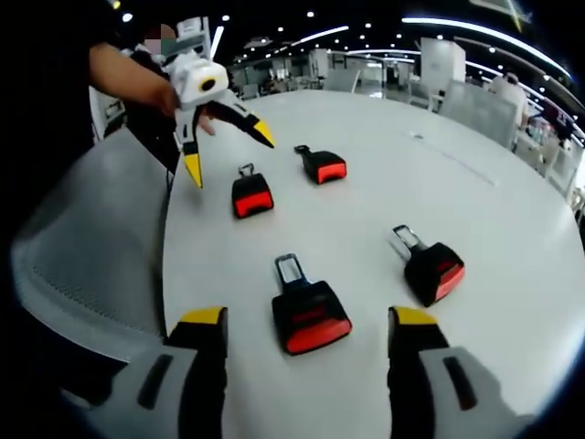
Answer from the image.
[INFO] depth reading for the point at (x=444, y=270): 5 inches
[INFO] camera depth of the point at (x=196, y=284): 7 inches
[INFO] d(the point at (x=263, y=274), the point at (x=444, y=270)): 6 inches
